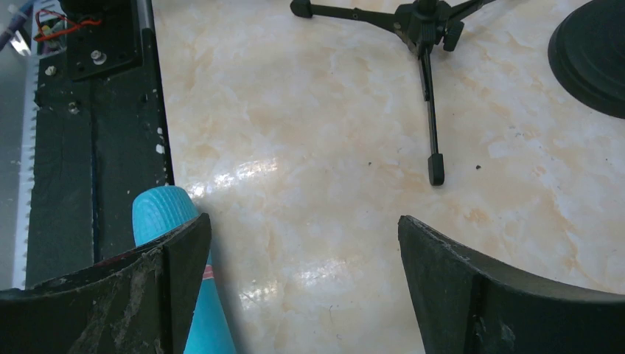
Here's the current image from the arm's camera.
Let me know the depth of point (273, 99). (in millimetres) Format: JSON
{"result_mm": 275}

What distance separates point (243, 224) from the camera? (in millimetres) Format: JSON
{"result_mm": 238}

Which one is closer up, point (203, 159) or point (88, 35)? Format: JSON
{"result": "point (203, 159)"}

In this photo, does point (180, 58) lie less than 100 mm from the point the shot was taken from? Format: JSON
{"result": false}

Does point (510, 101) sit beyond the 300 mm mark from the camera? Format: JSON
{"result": false}

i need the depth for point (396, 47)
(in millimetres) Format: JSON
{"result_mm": 278}

